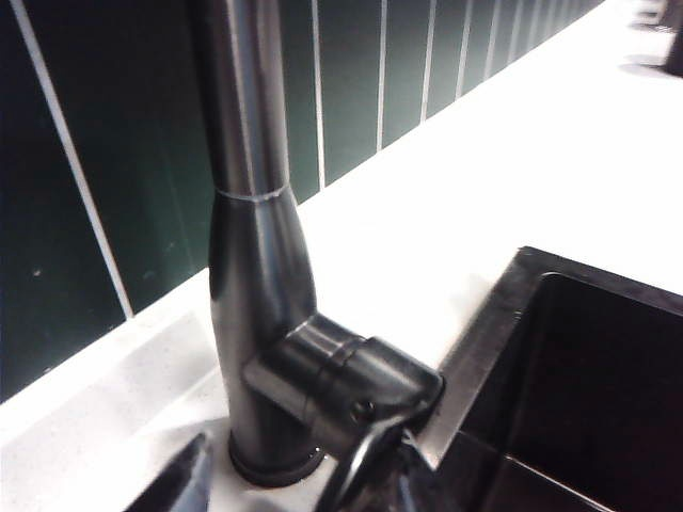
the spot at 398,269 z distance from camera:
357 mm.
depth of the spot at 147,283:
232 mm.
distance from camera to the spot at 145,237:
223 mm.
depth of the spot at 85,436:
215 mm.
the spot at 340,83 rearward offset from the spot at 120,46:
127 mm.
